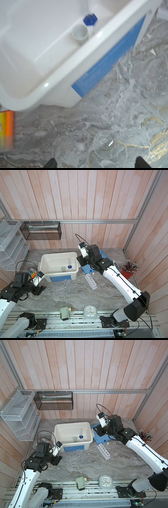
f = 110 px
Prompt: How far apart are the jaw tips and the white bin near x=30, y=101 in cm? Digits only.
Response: 9.3

